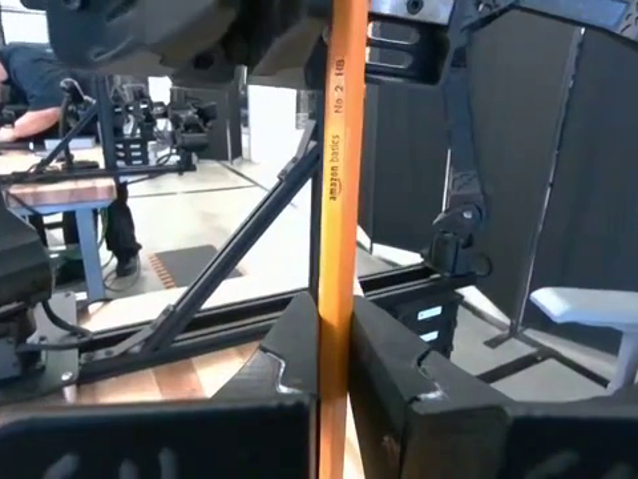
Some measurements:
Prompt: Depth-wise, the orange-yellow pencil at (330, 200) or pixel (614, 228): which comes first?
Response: The orange-yellow pencil at (330, 200).

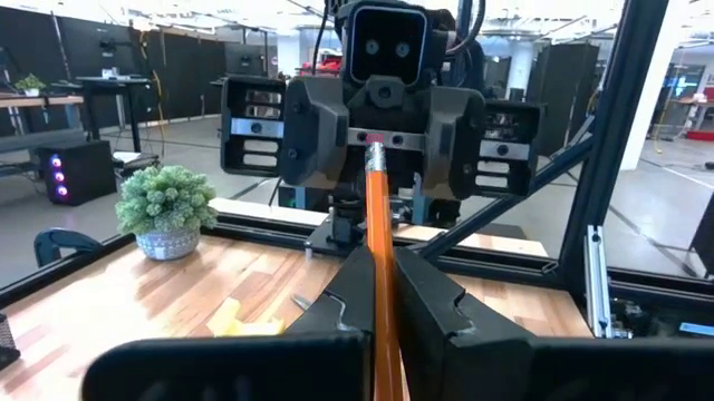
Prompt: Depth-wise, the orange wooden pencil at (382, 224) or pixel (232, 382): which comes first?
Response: Pixel (232, 382).

